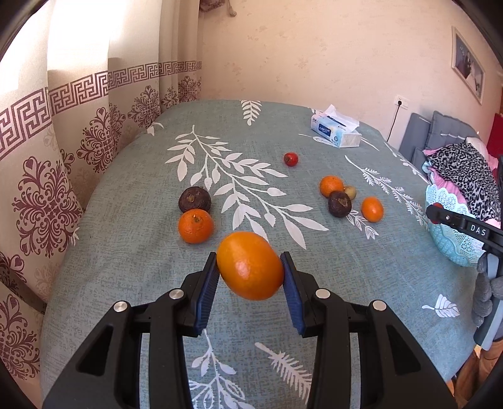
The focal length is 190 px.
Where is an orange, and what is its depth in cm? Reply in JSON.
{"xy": [250, 267], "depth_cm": 9.6}
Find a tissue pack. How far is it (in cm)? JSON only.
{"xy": [332, 130], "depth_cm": 43.3}
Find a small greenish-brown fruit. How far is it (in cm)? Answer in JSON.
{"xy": [350, 191], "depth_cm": 27.8}
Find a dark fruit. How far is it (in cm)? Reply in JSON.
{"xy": [194, 198], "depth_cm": 23.1}
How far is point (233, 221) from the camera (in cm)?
23.9
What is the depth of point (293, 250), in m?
0.213
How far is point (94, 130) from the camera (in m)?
0.246
